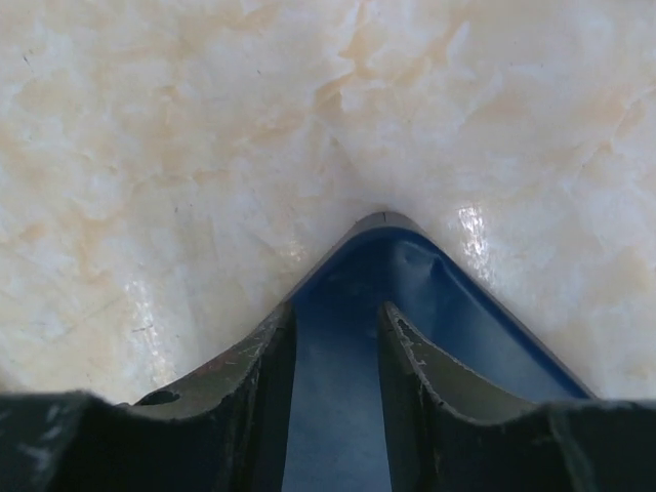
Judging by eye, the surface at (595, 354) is 9 inches from the camera.
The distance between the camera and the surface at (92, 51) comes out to 9 inches.
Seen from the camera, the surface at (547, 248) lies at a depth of 8 inches.
